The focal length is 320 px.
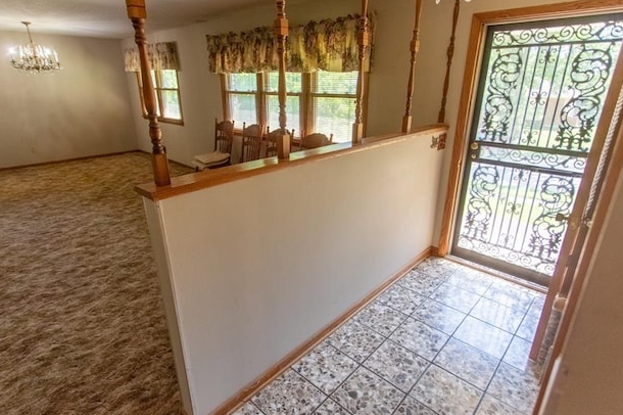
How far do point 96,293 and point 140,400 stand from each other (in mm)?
1229

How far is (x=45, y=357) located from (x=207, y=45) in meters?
4.38

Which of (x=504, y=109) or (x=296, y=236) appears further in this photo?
(x=504, y=109)

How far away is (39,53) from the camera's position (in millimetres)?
5124

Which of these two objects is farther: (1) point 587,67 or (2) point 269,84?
(2) point 269,84

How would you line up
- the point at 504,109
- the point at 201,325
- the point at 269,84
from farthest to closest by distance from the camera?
1. the point at 269,84
2. the point at 504,109
3. the point at 201,325

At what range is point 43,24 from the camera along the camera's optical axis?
4.85 m

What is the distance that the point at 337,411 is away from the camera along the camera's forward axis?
164 cm

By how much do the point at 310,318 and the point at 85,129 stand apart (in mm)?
7113

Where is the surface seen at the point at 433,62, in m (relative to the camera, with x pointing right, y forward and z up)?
(1.03, 2.72, 1.23)

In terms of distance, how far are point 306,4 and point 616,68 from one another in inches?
118

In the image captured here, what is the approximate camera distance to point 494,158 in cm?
268

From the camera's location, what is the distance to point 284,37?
55.1 inches

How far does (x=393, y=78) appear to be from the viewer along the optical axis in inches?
118

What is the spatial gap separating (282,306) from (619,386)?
5.05 ft

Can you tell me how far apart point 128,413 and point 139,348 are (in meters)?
0.47

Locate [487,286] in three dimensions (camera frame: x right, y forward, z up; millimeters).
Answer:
(1458, 2678, -655)

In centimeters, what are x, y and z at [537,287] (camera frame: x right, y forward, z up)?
(184, 263, -65)

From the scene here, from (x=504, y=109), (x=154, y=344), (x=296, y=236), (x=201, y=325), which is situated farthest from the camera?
(x=504, y=109)

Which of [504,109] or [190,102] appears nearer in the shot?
[504,109]

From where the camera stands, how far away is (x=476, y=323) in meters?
2.28

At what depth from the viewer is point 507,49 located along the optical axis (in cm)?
244

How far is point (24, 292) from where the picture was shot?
2.54m
